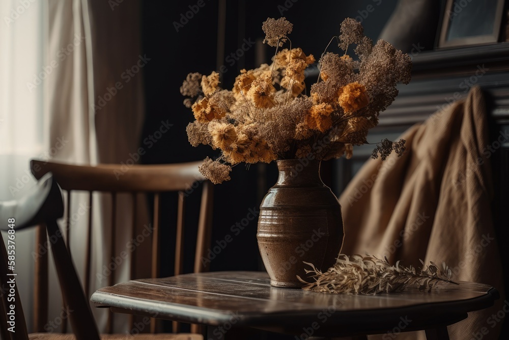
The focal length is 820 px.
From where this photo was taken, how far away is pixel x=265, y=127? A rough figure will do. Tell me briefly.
5ft or so.

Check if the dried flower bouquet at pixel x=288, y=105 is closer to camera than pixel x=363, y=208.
yep

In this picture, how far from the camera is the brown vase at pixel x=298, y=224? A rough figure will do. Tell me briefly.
Depth: 5ft.

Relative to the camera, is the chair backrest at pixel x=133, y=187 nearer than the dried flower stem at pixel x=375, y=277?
nope

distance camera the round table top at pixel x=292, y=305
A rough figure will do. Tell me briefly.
Estimated at 5ft.

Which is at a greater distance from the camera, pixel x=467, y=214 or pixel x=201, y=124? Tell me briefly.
Pixel x=467, y=214 is further away.

